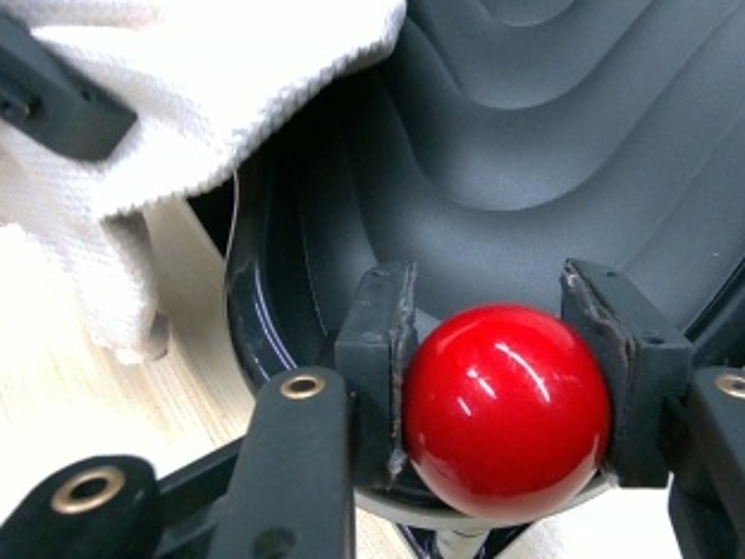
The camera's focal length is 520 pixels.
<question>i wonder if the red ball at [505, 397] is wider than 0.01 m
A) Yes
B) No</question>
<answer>A) Yes</answer>
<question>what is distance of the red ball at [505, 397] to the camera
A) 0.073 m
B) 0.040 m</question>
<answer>A) 0.073 m</answer>
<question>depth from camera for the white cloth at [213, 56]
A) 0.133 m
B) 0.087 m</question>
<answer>A) 0.133 m</answer>
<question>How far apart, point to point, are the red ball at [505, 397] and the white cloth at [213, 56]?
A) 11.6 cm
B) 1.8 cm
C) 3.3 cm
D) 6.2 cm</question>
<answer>A) 11.6 cm</answer>
